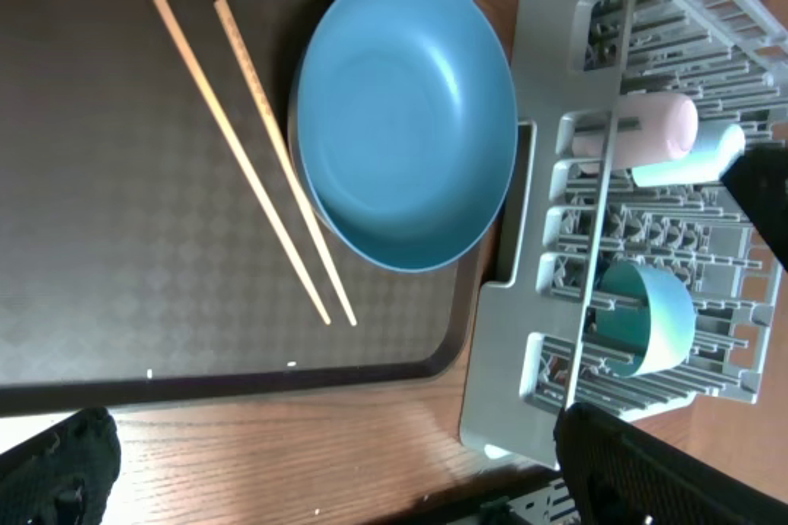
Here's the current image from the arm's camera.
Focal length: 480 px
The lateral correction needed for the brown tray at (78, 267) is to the left.
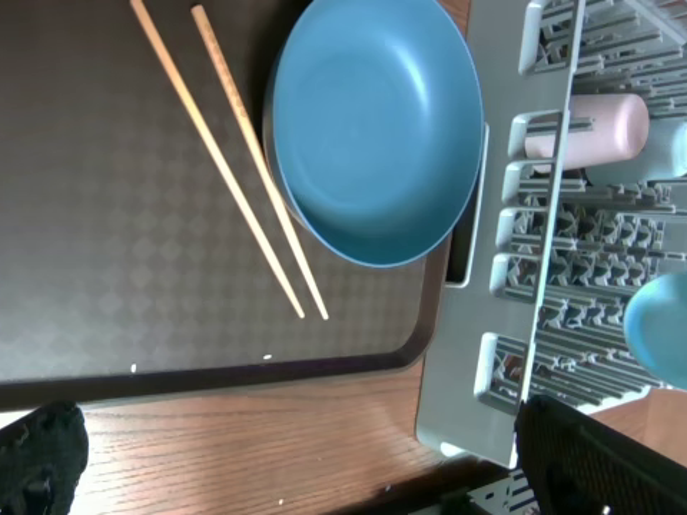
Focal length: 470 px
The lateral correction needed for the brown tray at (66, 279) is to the left.
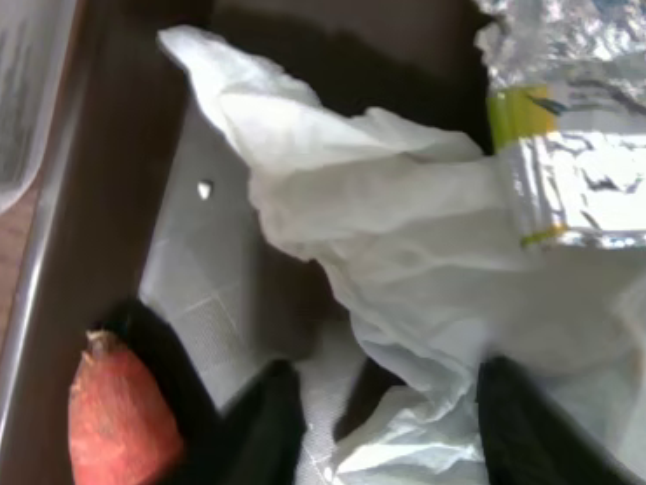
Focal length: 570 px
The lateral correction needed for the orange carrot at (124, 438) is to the left.
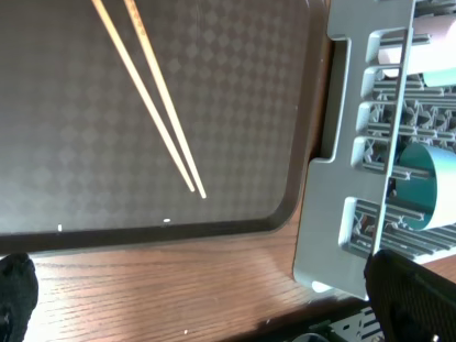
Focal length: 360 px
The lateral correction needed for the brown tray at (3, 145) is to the left.
